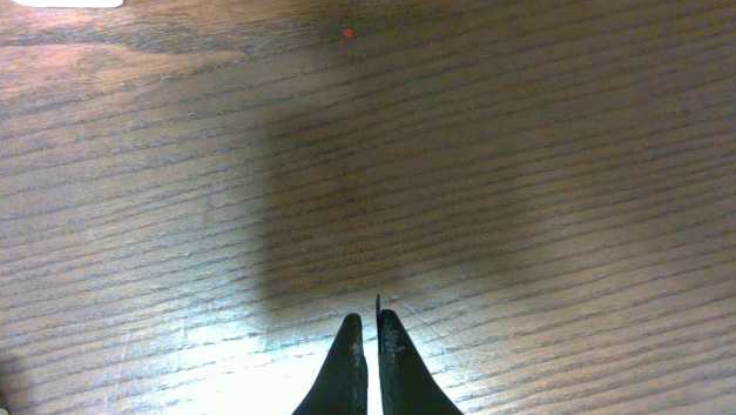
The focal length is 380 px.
Find the depth of pixel (x=312, y=285). Use a full sentence.
Pixel (x=312, y=285) is at a depth of 11.7 cm.

What's the distance to pixel (x=551, y=206) from the camera position? Use a full sentence.
In camera coordinates, pixel (x=551, y=206) has a depth of 12.1 cm.

Checking: how far is pixel (x=690, y=228) from my camera right now? Use a full sentence.
The distance from the camera to pixel (x=690, y=228) is 12.5 cm.

Say the depth of pixel (x=605, y=211). Use a full sentence.
The camera sees pixel (x=605, y=211) at a depth of 12.3 cm.

So is pixel (x=257, y=135) further from the camera than 6 cm, would you say?
yes

Tell me the distance between the camera and pixel (x=421, y=161). Use a full sentence.
The depth of pixel (x=421, y=161) is 11.8 cm.

